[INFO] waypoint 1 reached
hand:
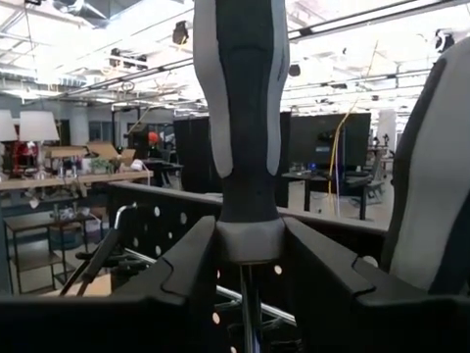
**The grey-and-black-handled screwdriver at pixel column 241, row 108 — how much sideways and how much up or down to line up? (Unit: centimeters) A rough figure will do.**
left by 0, up by 4

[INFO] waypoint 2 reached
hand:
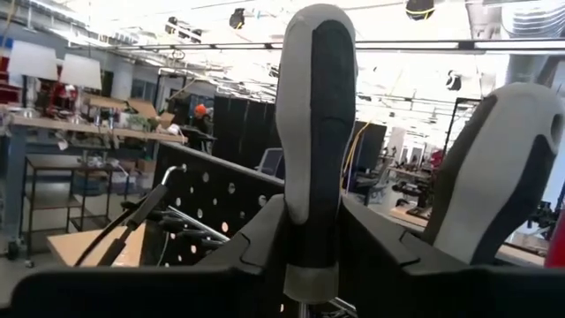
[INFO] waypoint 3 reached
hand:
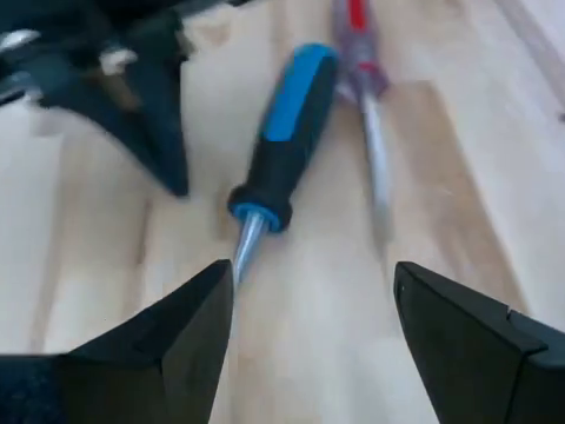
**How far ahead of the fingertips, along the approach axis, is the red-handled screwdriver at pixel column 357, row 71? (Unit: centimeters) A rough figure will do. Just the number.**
18

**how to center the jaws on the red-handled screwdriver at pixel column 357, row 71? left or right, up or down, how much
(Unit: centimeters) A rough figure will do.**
right by 4, up by 6

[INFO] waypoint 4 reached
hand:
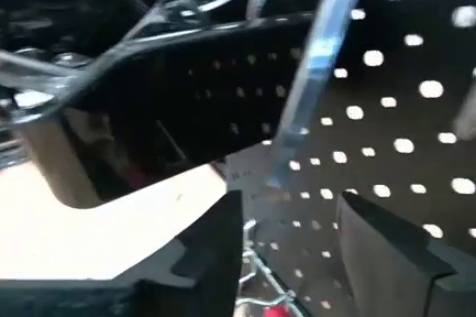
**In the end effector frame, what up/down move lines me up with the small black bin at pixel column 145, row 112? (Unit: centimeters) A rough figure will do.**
up by 3

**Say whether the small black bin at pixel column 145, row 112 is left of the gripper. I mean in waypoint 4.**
Yes

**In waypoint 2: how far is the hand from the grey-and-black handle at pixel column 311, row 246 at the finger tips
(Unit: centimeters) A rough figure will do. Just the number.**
2

